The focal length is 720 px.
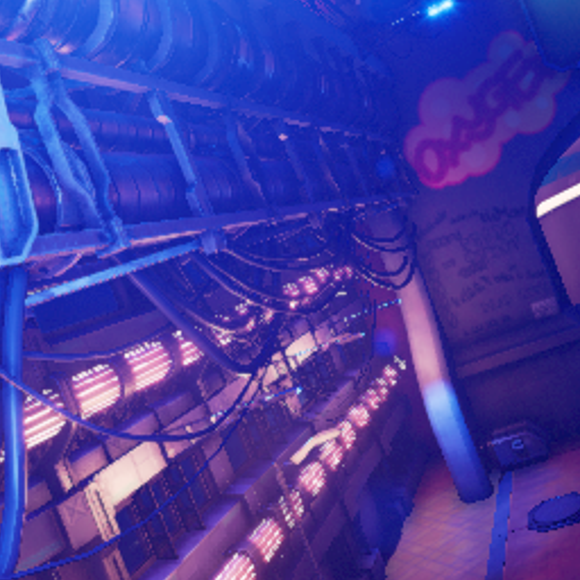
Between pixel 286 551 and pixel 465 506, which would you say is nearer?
pixel 286 551

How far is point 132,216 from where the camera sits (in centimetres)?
974

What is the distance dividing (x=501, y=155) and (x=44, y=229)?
858 inches

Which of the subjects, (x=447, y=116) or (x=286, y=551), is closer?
(x=286, y=551)

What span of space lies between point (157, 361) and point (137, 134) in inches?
198

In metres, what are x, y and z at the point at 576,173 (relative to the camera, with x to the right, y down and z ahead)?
(18.18, -7.40, 43.24)

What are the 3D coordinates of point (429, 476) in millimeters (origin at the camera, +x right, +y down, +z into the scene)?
(5824, 7488, 29417)

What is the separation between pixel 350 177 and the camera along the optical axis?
20102mm

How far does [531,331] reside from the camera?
2705 cm

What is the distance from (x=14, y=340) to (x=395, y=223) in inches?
794

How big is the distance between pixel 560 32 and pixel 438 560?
60.4 ft

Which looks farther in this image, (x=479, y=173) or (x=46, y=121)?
(x=479, y=173)

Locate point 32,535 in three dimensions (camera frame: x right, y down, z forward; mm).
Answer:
(-3706, 3604, 11692)

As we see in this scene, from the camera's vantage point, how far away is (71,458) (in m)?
13.5

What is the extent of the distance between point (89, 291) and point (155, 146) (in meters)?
4.68

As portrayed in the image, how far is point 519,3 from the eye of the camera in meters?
24.8

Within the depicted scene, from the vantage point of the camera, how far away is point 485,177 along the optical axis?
26.9m

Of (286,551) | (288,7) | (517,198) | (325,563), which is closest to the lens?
(288,7)

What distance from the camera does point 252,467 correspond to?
1899cm

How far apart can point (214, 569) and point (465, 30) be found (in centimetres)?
2066

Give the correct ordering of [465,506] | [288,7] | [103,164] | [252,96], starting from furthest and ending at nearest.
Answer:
[465,506] > [288,7] > [252,96] > [103,164]

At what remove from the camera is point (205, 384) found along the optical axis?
57.3ft

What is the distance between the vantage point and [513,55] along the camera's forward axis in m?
25.9
